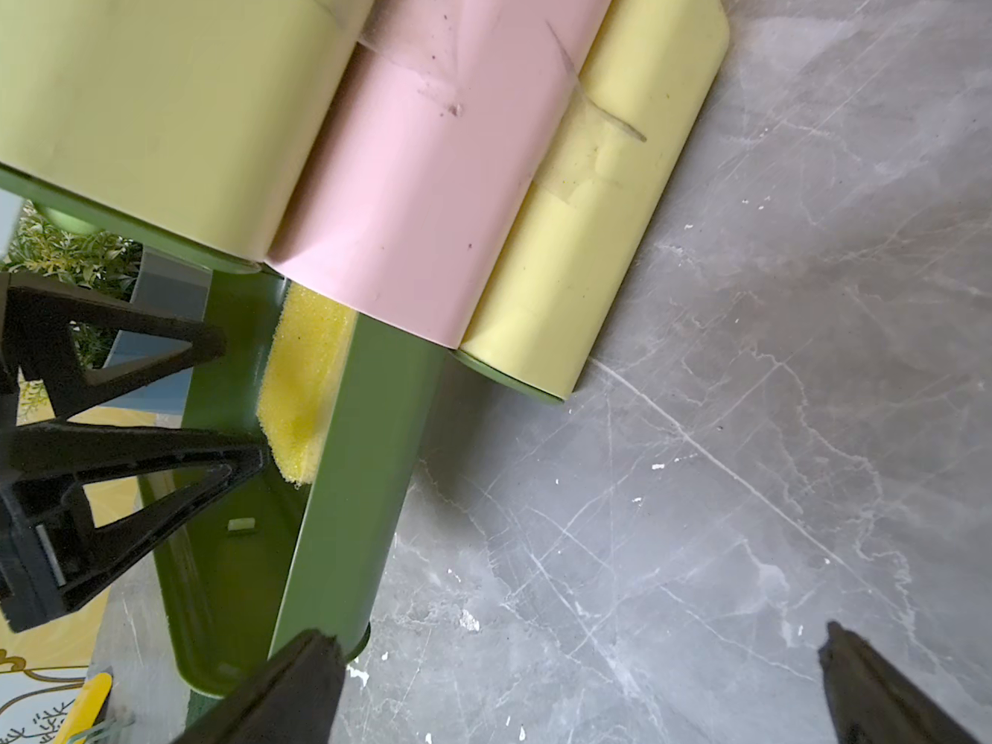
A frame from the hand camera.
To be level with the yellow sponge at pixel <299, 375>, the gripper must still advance 165 mm.
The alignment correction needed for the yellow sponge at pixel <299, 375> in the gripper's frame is 138 mm left and 29 mm down.
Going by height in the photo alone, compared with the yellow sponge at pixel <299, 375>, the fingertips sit lower.
